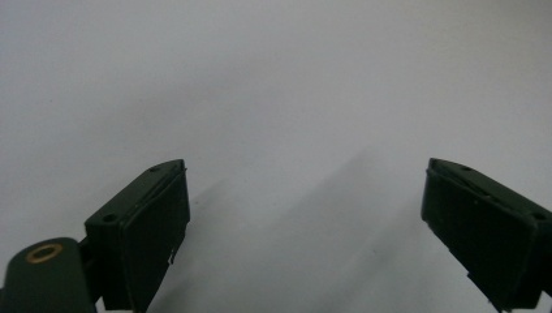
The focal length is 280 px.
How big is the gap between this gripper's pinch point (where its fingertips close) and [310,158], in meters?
0.019

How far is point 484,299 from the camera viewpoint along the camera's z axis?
0.108 meters

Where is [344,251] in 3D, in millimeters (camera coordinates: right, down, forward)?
(28, 38, 112)

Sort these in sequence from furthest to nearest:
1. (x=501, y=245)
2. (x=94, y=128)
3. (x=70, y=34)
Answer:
1. (x=70, y=34)
2. (x=94, y=128)
3. (x=501, y=245)

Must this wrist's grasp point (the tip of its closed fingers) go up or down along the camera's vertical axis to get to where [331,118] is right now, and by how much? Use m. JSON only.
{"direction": "up", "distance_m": 0.026}

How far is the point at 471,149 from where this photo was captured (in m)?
0.141

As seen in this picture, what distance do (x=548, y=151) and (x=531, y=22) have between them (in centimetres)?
11.1

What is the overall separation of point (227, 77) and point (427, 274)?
0.128 meters

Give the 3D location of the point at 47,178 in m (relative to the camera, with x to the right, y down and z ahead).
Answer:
(-0.093, 0.009, 0.114)

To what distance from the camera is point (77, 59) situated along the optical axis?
14.3 centimetres

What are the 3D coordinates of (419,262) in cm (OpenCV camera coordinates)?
(5.8, 4.3, 11.3)

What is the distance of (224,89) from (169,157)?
45 mm

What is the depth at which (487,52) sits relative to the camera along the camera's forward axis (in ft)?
0.581

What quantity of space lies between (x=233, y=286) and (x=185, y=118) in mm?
77

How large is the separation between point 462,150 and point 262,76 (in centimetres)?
10.9

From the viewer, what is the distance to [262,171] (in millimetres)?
125

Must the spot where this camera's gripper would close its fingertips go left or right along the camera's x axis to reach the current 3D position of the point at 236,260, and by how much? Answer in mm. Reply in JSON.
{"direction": "left", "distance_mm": 25}

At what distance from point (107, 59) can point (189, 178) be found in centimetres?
8.2

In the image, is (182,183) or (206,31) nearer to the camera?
(182,183)

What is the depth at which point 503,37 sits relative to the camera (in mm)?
186

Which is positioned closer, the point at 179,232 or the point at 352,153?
the point at 179,232

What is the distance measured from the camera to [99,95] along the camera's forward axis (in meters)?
0.134

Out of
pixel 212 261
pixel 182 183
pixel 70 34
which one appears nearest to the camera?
pixel 182 183

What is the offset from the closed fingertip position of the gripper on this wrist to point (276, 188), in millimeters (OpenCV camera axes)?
(-10, 7, 9)

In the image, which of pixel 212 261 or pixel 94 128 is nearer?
pixel 212 261

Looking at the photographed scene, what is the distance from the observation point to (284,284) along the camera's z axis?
105mm

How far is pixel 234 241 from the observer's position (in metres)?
0.110
